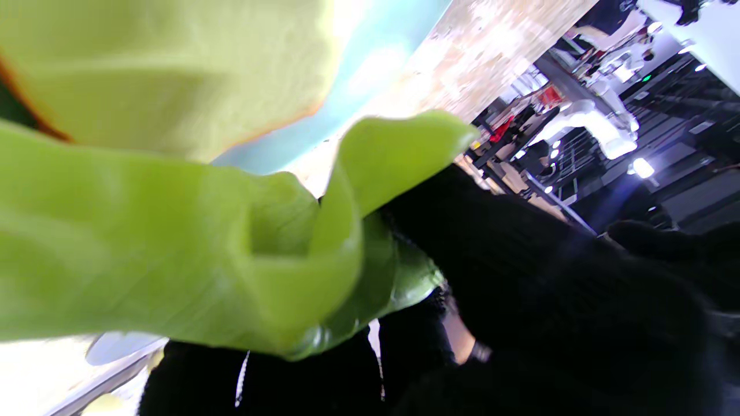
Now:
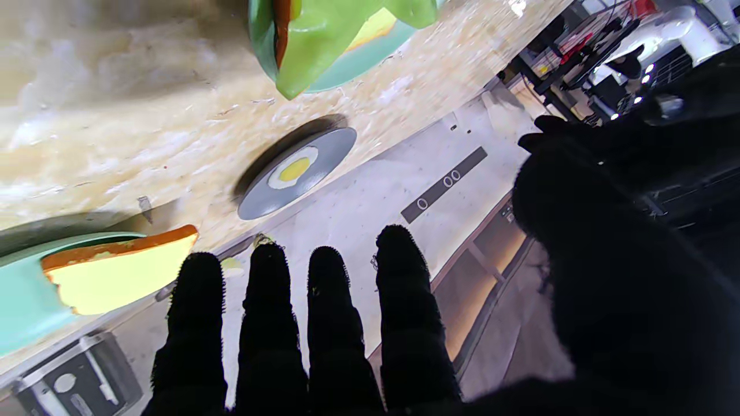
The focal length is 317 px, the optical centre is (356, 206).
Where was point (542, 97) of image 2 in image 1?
[481, 171]
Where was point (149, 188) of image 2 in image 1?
out of view
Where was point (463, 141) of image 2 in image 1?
hidden
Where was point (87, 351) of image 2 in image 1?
out of view
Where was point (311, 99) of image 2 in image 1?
hidden
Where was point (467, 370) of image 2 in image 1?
out of view
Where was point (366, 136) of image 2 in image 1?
hidden
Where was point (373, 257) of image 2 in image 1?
hidden
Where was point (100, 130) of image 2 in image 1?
out of view
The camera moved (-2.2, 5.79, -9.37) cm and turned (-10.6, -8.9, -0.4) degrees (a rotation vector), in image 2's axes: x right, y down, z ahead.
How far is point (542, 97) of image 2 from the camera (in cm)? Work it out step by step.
In image 1: (481, 171)
Lens distortion: small
Without the rotation = (481, 171) rotated by (10.6, 8.9, 0.4) degrees = (549, 105)
Parallax in y = 105 − 97 = 8 px, too small to triangulate
Estimated depth ≈ 124.4 cm
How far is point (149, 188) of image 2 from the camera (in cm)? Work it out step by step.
In image 1: out of view, so can't triangulate
Estimated depth ≈ 24.2 cm
